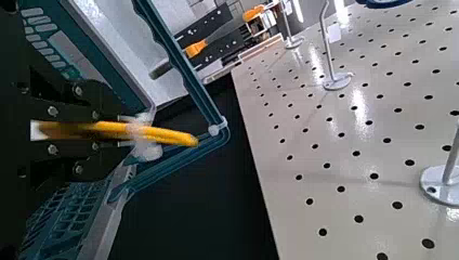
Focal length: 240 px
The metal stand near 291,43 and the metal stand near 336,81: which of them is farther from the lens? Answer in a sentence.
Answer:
The metal stand near 291,43 is the more distant one.
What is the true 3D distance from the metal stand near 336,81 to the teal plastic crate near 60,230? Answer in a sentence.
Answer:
My estimate is 341 mm.
